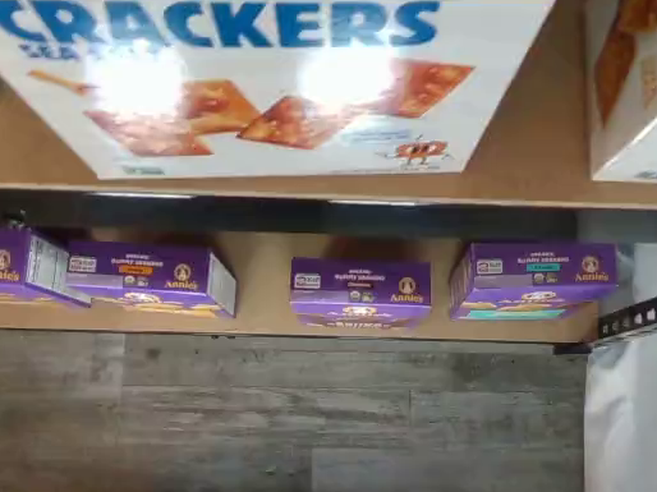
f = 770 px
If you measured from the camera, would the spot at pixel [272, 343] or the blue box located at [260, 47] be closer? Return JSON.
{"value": "blue box located at [260, 47]"}
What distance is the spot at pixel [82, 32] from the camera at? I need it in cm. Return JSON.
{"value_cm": 18.9}
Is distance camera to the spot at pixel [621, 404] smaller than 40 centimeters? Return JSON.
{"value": false}
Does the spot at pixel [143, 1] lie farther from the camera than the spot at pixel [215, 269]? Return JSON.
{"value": false}
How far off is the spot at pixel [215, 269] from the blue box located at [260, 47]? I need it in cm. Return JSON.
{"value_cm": 61.1}
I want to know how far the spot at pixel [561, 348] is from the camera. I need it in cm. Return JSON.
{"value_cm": 98.2}
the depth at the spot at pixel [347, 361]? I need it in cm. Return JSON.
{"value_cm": 100.3}
